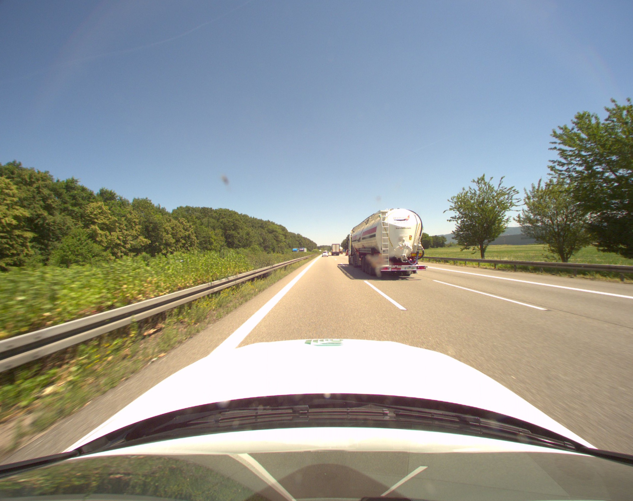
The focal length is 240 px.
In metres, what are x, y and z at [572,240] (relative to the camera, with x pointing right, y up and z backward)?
(20.58, 0.67, -19.35)

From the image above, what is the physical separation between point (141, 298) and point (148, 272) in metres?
0.63

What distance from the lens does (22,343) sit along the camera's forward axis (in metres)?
2.39

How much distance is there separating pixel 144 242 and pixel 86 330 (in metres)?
56.9

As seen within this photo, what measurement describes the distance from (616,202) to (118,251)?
205 ft

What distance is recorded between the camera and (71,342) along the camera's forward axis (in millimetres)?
2871

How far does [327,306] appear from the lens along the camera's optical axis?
6.48m

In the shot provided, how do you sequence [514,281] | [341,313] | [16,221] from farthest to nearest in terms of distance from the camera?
[16,221] > [514,281] > [341,313]

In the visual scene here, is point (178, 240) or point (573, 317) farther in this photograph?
point (178, 240)

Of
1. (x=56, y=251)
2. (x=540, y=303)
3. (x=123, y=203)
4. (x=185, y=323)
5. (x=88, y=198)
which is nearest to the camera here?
(x=185, y=323)

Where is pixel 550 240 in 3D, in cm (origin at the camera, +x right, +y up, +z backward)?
(1993, 74, -2054)

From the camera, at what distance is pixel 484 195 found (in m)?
28.7

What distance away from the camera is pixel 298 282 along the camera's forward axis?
465 inches

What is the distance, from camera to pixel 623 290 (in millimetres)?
8367

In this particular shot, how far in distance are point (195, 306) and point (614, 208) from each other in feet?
76.0

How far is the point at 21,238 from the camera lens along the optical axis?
28677mm

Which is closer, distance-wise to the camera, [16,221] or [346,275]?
[346,275]

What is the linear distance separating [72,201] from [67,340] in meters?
52.9

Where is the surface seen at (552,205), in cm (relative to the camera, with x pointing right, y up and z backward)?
(1834, 341, -1877)

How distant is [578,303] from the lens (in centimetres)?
646

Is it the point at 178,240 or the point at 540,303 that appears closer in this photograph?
the point at 540,303

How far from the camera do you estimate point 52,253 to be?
33177 millimetres

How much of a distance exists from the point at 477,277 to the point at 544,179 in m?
14.5
